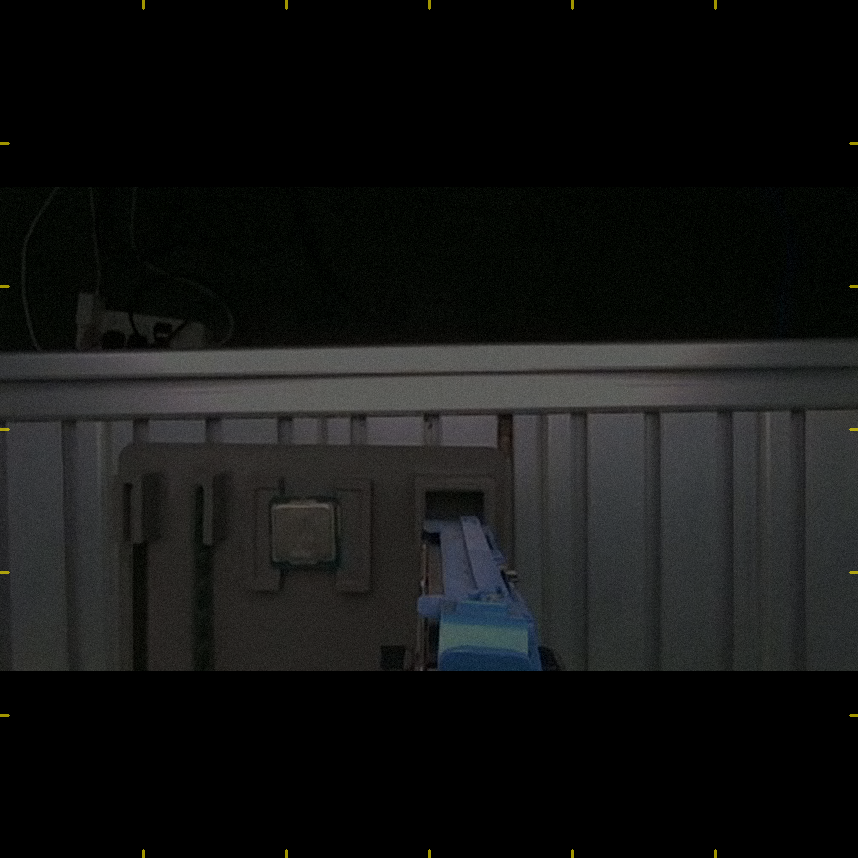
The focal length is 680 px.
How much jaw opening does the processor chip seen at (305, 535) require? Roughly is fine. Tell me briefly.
I'd estimate 0.03m.

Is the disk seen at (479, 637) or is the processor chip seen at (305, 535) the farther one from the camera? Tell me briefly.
Looks like the processor chip.

